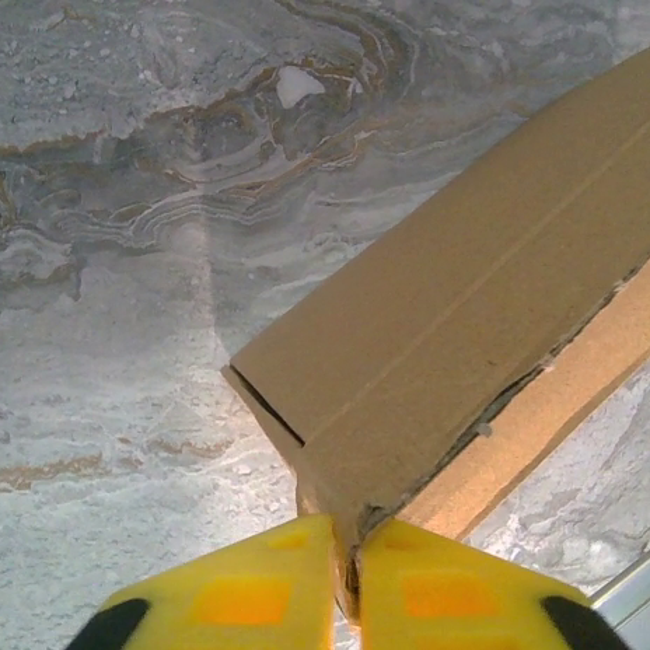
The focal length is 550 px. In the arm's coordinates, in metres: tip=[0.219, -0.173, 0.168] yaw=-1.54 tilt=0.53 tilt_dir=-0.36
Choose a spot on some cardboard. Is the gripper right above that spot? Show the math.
Cardboard: pixel (404, 391)
Going straight down, the gripper lands at: (267, 432)
Gap right in the picture ≈ 0.014 m
Gap up in the picture ≈ 0.026 m
Picture right, in the arm's axes = (cos(yaw), sin(yaw)) = (cos(-1.54), sin(-1.54)) = (0.031, -1.000)
Picture up, in the arm's axes = (-sin(yaw), cos(yaw)) = (1.000, 0.031)
Move = gap right × picture right + gap up × picture up = 0.014 × (0.031, -1.000) + 0.026 × (1.000, 0.031) = (0.026, -0.013) m
New position = tip + move = (0.219, -0.173) + (0.026, -0.013) = (0.245, -0.186) m
Distance to move = √(0.026² + (-0.013)²) = 0.029 m
Lined up (within 0.02 m)? 0.029 ≥ 0.02, so no
